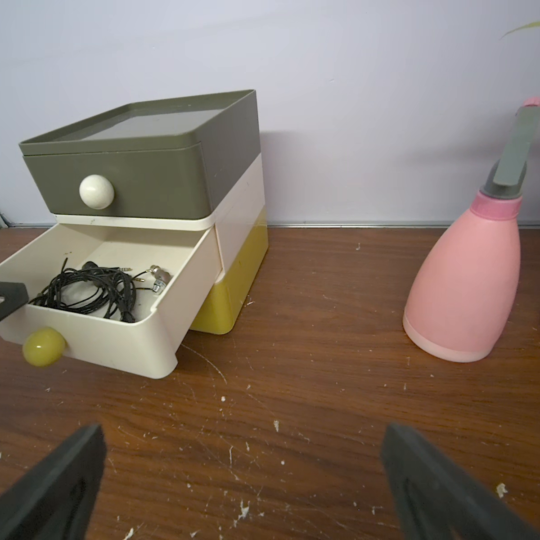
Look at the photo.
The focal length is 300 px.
Say whether the arm needs to shift left or right to align with the pink bottle at 465,287.
Answer: right
Would you need to slide right to line up with the drawer at 134,347?
Answer: no
Could you work out how far sideways the hand needs to shift to line up with the white knob at 96,188? Roughly is fine. Write numbers in words.
Answer: thirteen centimetres to the left
